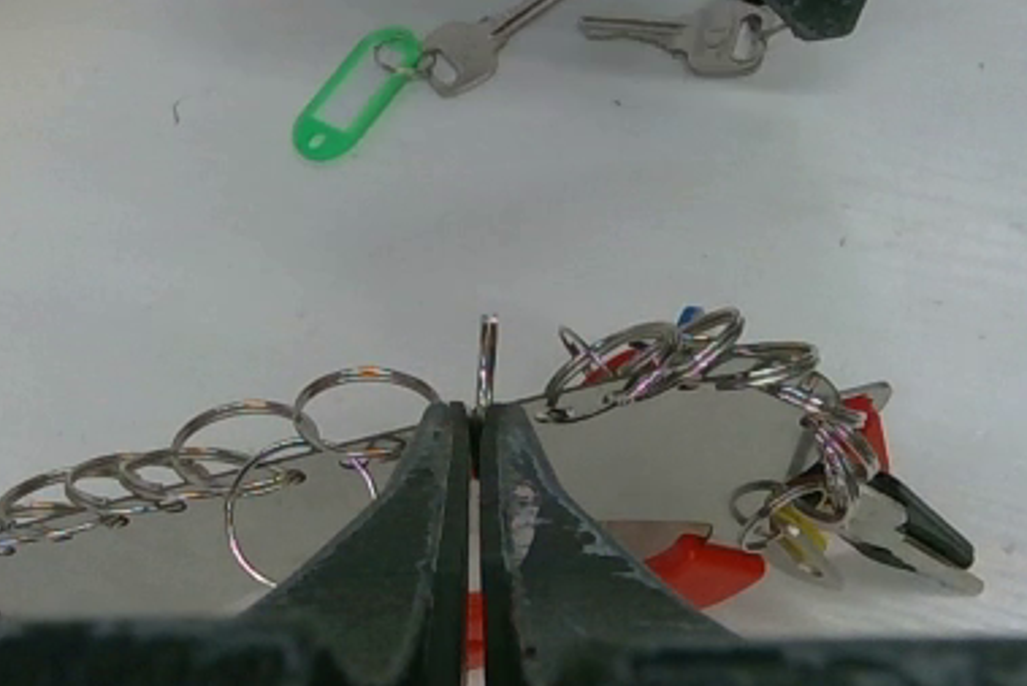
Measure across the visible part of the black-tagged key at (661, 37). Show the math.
Real size ≈ 5.0 cm
Edges: (586, 37), (770, 37)
Apparent size = 770 − 586 = 184 px
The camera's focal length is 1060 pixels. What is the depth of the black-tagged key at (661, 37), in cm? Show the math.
Distance = focal length × real size ÷ apparent size = 1060 × 5.0 ÷ 184 = 28.8 cm
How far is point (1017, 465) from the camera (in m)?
0.212
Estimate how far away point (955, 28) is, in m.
0.265
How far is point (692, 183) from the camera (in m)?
0.264
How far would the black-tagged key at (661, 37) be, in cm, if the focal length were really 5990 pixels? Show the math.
Distance = focal length × real size ÷ apparent size = 5990 × 5.0 ÷ 184 = 162.8 cm
